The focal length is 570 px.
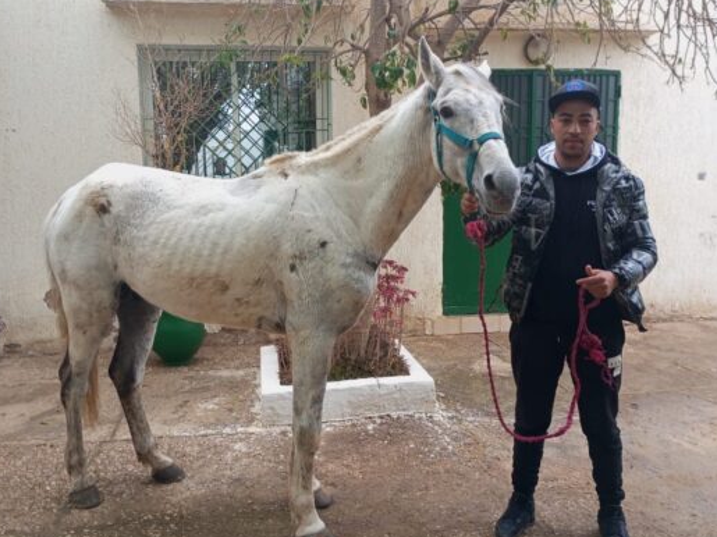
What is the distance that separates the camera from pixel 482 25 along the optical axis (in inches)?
186

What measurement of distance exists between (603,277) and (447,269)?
3920mm

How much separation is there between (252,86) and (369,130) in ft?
11.1

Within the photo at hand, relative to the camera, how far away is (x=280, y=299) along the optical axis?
2.47 meters

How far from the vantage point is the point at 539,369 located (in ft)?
8.26

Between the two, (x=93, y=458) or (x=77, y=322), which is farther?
(x=93, y=458)

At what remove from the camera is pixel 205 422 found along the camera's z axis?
3813mm

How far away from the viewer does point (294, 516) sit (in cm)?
251

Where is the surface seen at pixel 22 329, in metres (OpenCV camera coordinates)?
(-3.20, 0.58, 5.33)

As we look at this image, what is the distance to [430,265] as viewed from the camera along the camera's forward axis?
5.98 meters

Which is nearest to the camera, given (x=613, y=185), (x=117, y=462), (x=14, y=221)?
(x=613, y=185)

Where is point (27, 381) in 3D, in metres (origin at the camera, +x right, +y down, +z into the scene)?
(-2.76, 0.94, 4.66)

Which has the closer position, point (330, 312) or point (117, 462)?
point (330, 312)

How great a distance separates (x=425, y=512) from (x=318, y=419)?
0.79 meters

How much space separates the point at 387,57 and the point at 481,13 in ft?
8.49

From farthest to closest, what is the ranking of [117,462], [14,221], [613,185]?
[14,221]
[117,462]
[613,185]

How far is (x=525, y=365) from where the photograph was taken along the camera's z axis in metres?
2.54

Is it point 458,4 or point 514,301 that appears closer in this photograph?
point 514,301

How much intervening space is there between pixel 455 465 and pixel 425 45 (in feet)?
7.51

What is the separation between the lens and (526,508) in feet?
8.71

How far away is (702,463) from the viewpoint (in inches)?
133

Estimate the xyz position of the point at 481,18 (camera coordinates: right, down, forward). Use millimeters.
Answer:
(1216, -2488, 5731)

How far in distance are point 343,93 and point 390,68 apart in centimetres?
209
